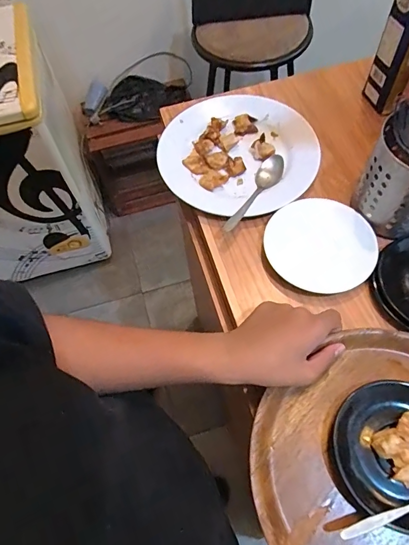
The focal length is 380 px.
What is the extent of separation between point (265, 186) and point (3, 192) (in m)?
0.992

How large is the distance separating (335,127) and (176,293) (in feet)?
3.543

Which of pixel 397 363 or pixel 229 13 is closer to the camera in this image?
pixel 397 363

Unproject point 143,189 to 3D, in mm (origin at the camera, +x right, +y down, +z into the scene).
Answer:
(-298, -408, 1887)

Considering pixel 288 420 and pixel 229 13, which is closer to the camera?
pixel 288 420

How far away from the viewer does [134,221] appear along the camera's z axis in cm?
179.6

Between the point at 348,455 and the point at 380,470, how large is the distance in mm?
33

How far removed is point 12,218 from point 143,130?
589mm

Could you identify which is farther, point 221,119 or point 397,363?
point 221,119

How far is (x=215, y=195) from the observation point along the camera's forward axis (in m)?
0.588

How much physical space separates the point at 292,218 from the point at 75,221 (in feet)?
3.499

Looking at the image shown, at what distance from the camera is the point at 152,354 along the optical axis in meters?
0.409

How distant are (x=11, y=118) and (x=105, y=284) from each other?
2.730ft

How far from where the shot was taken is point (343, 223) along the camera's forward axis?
0.538 meters

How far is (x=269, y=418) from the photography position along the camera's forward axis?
426mm

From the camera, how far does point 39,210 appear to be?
52.56 inches

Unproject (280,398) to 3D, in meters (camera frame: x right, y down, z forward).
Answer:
(0.086, 0.144, 0.438)

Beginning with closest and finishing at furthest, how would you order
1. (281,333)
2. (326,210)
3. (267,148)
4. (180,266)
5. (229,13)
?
(281,333) → (326,210) → (267,148) → (229,13) → (180,266)

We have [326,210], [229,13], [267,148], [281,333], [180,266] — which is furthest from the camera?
[180,266]

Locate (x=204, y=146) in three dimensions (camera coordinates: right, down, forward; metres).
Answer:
(0.000, -0.202, 0.618)

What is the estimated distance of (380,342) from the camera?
463mm

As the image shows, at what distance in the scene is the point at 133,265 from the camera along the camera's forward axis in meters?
1.704

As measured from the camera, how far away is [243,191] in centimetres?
58.9
